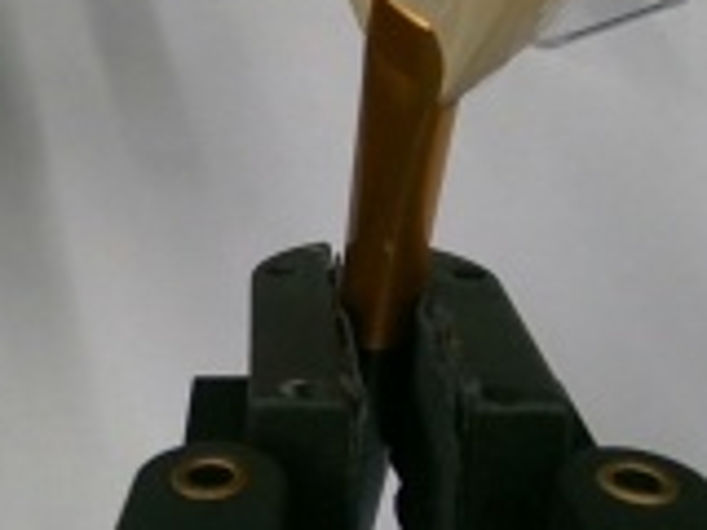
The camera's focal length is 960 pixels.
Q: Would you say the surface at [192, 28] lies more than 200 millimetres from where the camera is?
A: Yes.
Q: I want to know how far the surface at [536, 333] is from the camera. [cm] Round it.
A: I'd say 26 centimetres.
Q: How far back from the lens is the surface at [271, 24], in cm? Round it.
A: Around 32 centimetres.
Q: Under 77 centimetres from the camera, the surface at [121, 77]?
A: Yes.
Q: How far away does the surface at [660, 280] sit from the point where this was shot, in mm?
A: I'd estimate 268 millimetres.
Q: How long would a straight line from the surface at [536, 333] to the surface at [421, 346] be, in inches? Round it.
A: 7 inches
